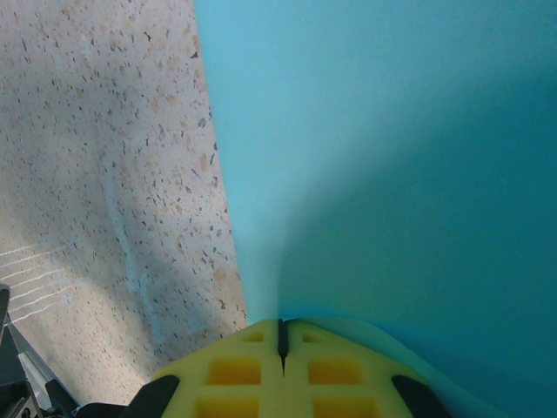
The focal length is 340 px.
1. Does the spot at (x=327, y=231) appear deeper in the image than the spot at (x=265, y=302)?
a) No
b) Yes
a)
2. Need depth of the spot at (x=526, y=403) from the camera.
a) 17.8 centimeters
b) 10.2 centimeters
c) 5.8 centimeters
c)
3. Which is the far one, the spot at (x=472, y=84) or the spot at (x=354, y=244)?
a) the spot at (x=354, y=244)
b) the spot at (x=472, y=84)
a)
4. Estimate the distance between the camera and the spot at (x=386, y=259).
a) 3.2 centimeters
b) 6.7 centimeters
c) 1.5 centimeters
b)
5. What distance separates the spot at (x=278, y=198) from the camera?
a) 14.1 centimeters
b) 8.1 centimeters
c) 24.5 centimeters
b)
